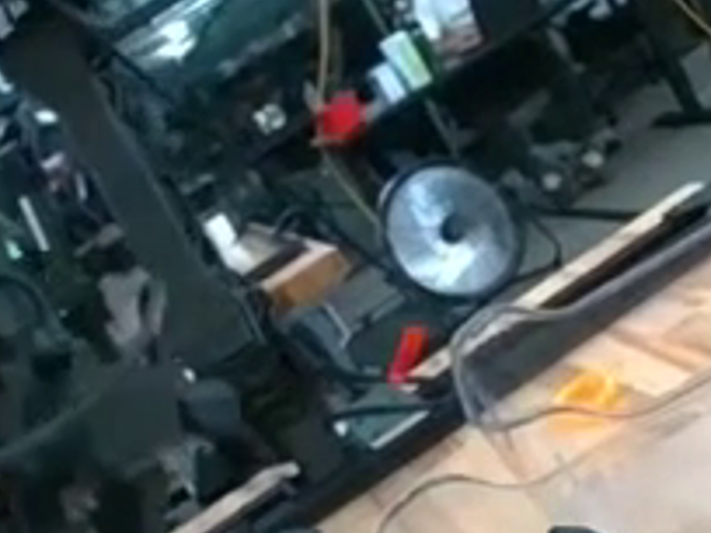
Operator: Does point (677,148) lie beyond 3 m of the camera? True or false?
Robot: True
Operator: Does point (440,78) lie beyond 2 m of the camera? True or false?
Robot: True
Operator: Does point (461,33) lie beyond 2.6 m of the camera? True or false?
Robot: True
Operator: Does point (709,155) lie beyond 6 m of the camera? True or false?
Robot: False
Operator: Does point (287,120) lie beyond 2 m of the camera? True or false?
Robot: True
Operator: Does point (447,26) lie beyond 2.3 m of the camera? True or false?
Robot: True
